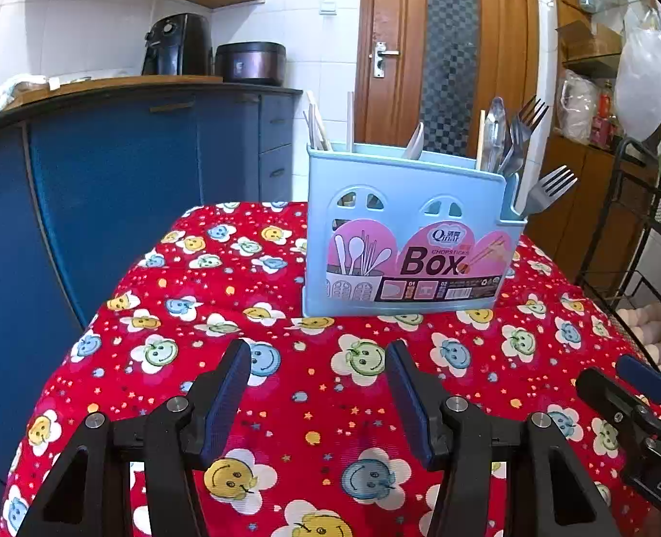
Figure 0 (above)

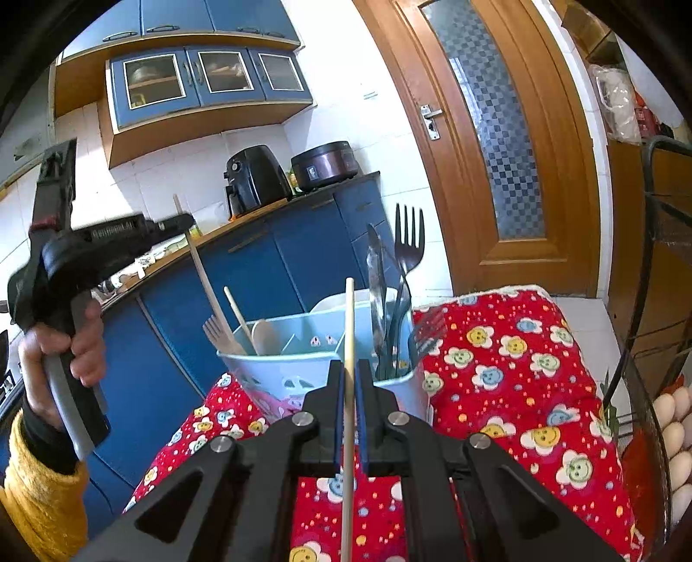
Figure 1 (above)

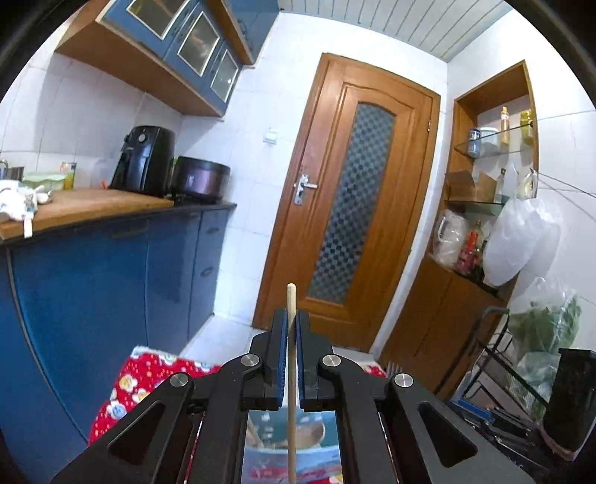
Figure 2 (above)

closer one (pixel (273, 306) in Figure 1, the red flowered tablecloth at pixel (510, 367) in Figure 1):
The red flowered tablecloth at pixel (510, 367) in Figure 1.
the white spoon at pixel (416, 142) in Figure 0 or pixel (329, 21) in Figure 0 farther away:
Pixel (329, 21) in Figure 0.
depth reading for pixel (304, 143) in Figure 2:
1232 mm.
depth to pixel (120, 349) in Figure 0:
182 mm.
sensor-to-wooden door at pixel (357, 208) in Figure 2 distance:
1317 mm.
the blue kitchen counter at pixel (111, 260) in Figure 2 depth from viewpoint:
454 mm.
